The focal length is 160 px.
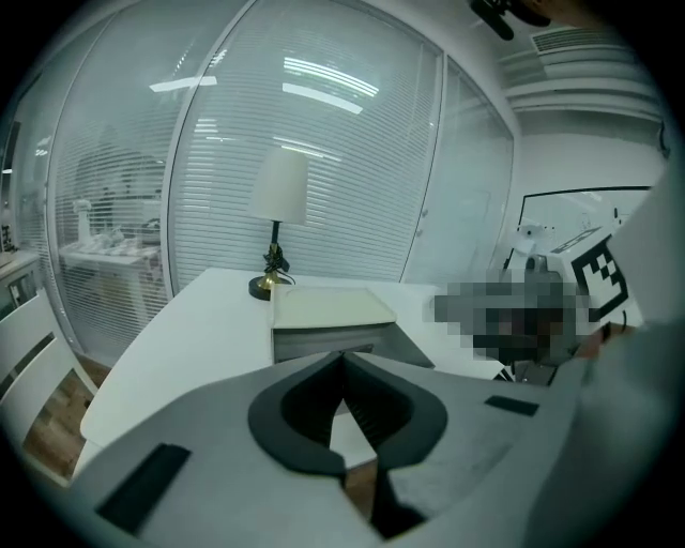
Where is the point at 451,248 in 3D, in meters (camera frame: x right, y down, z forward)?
(0.673, -0.149, 0.888)

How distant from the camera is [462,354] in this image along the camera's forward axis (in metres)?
0.33

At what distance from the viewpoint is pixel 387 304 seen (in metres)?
0.56

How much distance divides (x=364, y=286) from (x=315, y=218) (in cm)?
34.4

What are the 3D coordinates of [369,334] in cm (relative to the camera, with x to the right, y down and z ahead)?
(5.4, 12.3, 30.7)

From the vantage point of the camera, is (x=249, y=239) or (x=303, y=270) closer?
(x=249, y=239)

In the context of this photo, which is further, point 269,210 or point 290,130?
point 290,130

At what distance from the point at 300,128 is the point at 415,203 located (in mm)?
598

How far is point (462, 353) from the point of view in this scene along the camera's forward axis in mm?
338

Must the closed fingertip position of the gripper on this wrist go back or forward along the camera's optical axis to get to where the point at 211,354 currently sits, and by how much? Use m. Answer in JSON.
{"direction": "forward", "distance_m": 0.098}

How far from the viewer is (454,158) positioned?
0.69 m

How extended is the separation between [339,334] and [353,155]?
2.114 feet

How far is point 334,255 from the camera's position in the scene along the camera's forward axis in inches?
26.70

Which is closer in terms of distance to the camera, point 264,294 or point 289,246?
point 264,294

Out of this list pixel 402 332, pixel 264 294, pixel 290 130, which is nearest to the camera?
pixel 402 332

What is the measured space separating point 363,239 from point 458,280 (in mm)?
856

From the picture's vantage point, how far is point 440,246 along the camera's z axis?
0.85 meters

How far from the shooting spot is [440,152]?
648 millimetres

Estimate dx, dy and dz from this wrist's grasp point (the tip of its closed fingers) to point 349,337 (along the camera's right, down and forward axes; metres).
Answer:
(0.005, 0.070, 0.185)

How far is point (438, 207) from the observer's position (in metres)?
0.75

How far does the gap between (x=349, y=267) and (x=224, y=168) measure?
630 millimetres

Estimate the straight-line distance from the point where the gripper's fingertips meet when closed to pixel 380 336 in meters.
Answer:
0.23

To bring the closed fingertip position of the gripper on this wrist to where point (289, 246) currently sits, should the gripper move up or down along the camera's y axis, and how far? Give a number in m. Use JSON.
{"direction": "up", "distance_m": 0.156}

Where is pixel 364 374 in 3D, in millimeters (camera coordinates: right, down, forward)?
(12, 57, 81)

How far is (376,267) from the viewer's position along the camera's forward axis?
2.478 ft

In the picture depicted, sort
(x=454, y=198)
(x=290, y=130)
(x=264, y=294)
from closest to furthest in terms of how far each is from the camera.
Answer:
(x=264, y=294), (x=290, y=130), (x=454, y=198)

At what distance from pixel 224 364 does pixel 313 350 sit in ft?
0.50
